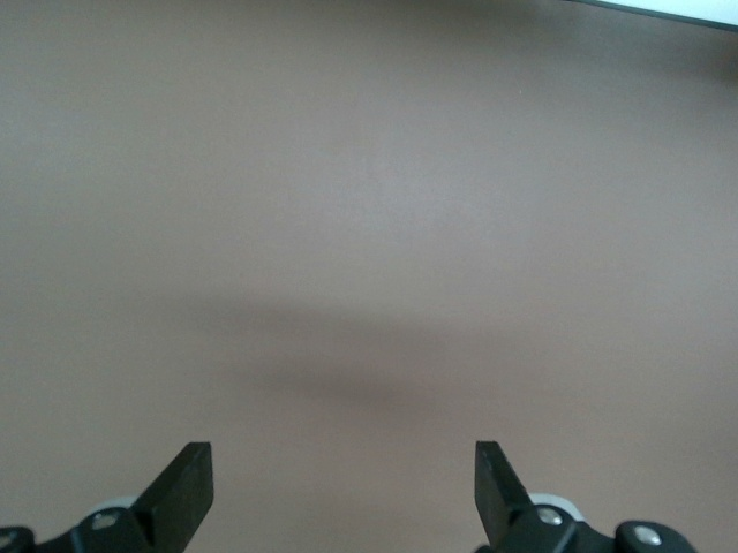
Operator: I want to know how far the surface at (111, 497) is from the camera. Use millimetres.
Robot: 531 millimetres
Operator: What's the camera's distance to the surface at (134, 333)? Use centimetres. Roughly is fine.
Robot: 52 centimetres
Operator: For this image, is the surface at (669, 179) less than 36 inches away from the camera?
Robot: yep
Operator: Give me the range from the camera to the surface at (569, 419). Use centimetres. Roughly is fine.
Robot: 53 centimetres
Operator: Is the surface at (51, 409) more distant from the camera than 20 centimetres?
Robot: yep
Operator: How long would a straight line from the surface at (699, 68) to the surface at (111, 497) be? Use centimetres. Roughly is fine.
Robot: 85 centimetres
